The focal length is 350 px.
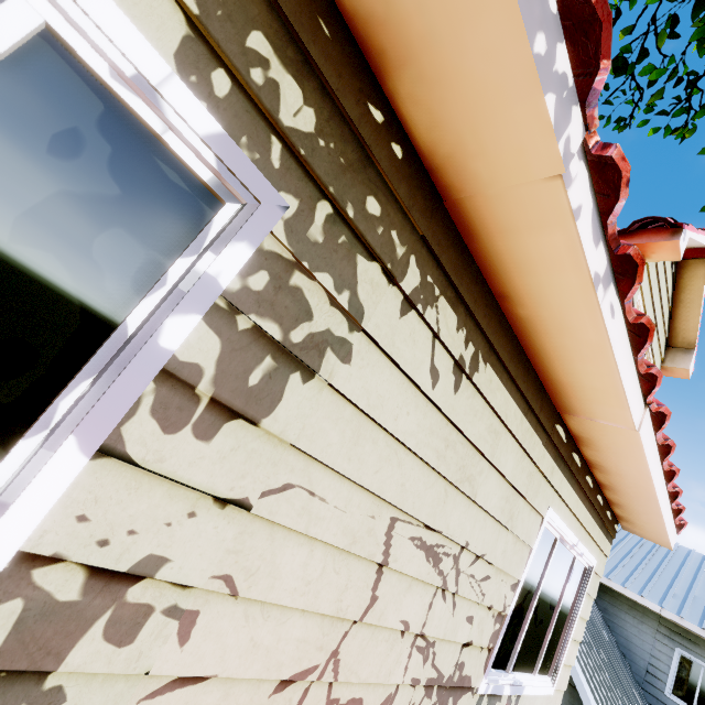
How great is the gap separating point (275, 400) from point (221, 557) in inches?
20.5

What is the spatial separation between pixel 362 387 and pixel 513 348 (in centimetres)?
120

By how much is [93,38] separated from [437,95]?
963mm

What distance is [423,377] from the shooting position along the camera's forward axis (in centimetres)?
162

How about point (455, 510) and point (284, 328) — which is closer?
point (284, 328)

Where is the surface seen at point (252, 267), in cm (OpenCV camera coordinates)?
(-30, -26, 106)

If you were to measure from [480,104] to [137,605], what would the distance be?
5.97 feet

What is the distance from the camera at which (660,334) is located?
4387 millimetres

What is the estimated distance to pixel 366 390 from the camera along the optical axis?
4.62 feet

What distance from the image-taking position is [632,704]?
347 inches

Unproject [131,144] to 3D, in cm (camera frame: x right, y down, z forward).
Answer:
(-55, -52, 88)

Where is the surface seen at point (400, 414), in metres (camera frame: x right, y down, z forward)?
(0.21, 0.28, 1.56)

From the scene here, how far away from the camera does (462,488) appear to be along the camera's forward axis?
6.42 feet

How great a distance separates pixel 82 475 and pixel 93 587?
31 centimetres

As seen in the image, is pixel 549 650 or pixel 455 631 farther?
pixel 549 650

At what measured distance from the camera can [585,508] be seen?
3.47m

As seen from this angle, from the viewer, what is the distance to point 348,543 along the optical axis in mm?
1460

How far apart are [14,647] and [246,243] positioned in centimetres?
113

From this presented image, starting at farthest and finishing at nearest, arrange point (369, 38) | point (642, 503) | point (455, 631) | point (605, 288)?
point (642, 503) → point (455, 631) → point (605, 288) → point (369, 38)

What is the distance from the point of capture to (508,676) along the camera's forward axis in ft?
9.39

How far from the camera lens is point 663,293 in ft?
13.9

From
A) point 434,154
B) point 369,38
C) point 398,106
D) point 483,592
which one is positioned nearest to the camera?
point 369,38

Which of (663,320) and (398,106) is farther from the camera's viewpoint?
(663,320)
